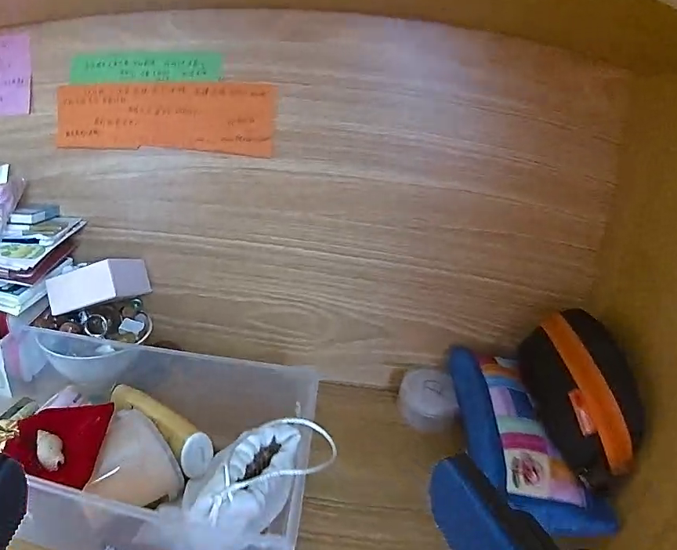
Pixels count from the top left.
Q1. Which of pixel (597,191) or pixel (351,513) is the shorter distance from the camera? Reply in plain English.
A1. pixel (351,513)

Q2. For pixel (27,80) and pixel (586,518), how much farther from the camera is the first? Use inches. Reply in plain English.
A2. Depth difference is 3.4 inches.

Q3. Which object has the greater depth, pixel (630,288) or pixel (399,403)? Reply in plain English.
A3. Pixel (399,403) is the farther one.

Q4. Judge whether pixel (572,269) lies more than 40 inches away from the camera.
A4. no

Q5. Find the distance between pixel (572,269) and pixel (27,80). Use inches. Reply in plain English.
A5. Roughly 21.5 inches in a straight line.

